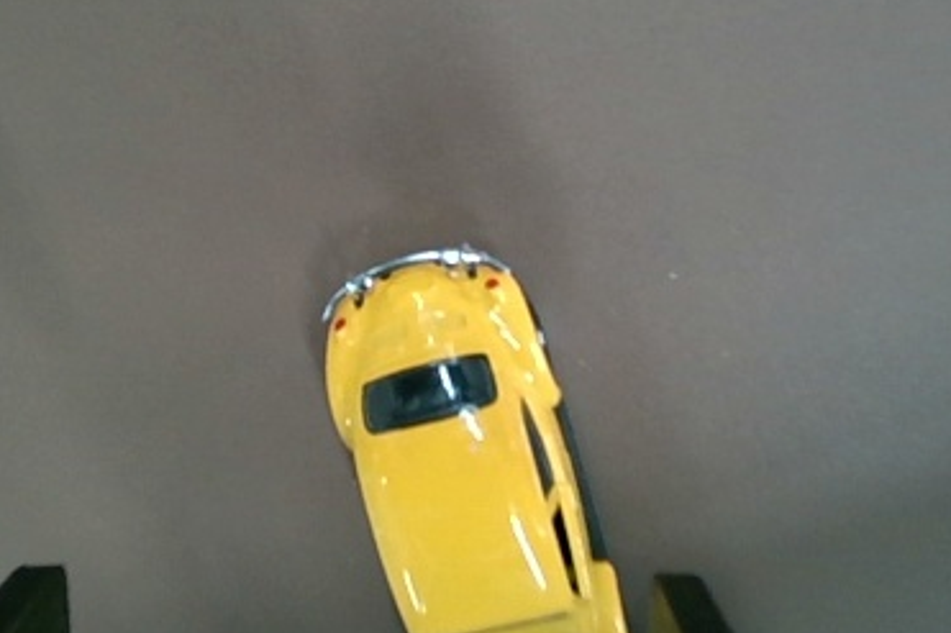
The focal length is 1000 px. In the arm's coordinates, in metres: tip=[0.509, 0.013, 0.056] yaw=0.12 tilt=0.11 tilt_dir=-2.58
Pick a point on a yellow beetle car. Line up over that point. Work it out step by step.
Yellow beetle car: at (442, 390)
Where the gripper would land: (393, 512)
Offset right in the image ≈ 0.010 m
Offset up in the image ≈ 0.024 m
Image right, in the arm's axes = (cos(yaw), sin(yaw)) = (cos(0.12), sin(0.12)) = (0.993, 0.120)
Image up, in the arm's axes = (-sin(yaw), cos(yaw)) = (-0.120, 0.993)
Move = offset right * image right + offset up * image up = 0.010 * (0.993, 0.120) + 0.024 * (-0.120, 0.993) = (0.007, 0.025) m
Goal = tip + move = (0.509, 0.013) + (0.007, 0.025) = (0.516, 0.038) m
Distance to move = sqrt(0.007^2 + 0.025^2) = 0.026 m
Lined up before the move (within 0.02 m)? 0.026 >= 0.02, so no
